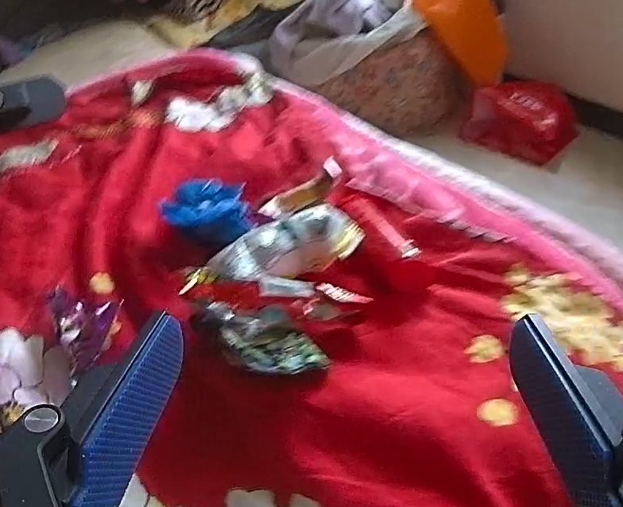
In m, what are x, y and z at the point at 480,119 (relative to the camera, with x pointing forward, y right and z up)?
(1.401, 0.520, 0.405)

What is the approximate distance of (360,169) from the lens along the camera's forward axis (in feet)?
1.329

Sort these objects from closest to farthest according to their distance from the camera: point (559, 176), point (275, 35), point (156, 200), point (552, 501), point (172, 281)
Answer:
point (552, 501)
point (172, 281)
point (156, 200)
point (559, 176)
point (275, 35)

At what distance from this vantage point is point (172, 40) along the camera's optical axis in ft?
4.900

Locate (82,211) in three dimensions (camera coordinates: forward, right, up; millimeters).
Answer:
(403, -206, 33)

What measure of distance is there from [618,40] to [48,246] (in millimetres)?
1499

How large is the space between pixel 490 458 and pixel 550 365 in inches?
4.93

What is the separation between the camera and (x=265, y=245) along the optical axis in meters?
0.277

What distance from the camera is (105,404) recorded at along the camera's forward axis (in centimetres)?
8.5

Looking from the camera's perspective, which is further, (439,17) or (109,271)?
(439,17)

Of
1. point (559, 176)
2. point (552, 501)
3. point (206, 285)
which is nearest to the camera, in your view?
point (552, 501)

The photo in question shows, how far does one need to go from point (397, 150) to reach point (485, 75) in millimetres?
1186

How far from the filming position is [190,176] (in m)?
0.430

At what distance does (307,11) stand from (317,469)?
1482mm

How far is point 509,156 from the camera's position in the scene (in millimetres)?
1343

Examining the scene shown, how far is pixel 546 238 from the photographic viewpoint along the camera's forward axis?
32.0cm

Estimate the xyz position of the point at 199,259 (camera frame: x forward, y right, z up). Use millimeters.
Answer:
(332, -78, -5)

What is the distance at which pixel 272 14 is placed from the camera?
1589 millimetres

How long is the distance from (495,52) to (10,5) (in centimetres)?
193.5

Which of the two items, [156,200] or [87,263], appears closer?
[87,263]

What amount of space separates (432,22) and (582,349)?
131.0 centimetres

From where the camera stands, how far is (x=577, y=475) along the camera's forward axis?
0.243 ft

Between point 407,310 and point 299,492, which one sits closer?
point 299,492
